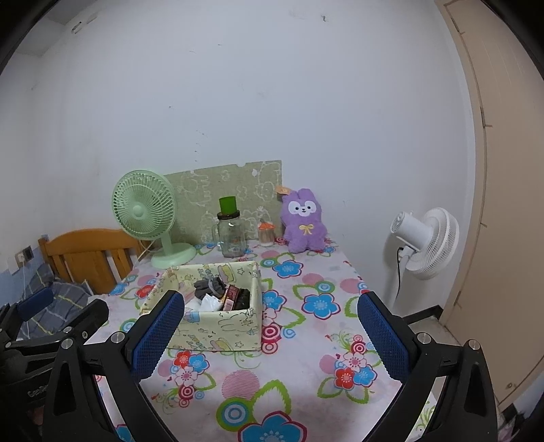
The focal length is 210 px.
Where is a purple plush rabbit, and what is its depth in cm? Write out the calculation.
Pixel: (301, 209)
Endpoints: (283, 224), (321, 218)
Span in pixels = √((321 - 283)² + (224 - 218)²) = 38 px
Real span ≈ 12.3 cm
Depth = focal length · real span / span in pixels = 210 · 12.3 / 38 = 68.0 cm
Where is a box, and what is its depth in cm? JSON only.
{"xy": [235, 330], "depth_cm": 29.1}
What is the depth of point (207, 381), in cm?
25.6
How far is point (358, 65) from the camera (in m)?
0.57
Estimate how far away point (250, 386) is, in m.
0.25
